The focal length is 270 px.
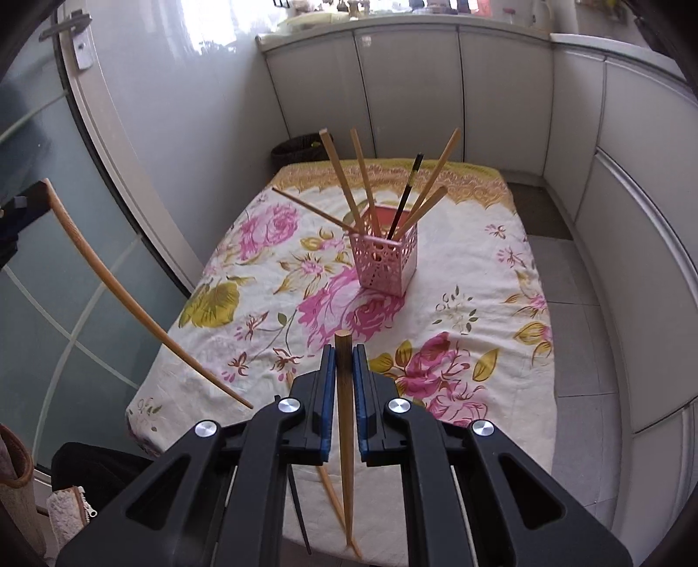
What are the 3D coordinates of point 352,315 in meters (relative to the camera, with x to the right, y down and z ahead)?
(0.011, 0.037, 0.364)

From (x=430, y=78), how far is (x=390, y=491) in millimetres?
1190

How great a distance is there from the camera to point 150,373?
342 mm

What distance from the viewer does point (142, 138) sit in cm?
44.7

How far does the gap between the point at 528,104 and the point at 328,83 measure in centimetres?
83.5

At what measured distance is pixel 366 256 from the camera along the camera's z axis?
0.343 m

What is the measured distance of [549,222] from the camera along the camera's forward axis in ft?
2.712

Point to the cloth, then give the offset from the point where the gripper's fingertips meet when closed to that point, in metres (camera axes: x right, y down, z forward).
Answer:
(480, 314), offset (0.179, -0.002, 0.193)

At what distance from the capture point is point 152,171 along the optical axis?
508mm

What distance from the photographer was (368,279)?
0.377m

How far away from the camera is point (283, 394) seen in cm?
30.4

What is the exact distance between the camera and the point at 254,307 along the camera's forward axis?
406 mm

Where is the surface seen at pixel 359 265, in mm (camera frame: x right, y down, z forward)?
(21, -30, 362)

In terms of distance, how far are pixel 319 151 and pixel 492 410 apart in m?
0.943

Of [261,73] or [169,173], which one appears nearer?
[169,173]

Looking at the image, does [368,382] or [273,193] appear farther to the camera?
[273,193]

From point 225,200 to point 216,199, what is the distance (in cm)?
4.6

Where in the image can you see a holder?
(386, 262)

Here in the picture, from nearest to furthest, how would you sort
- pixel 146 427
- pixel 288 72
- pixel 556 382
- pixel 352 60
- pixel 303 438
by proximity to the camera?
pixel 303 438 < pixel 146 427 < pixel 556 382 < pixel 352 60 < pixel 288 72
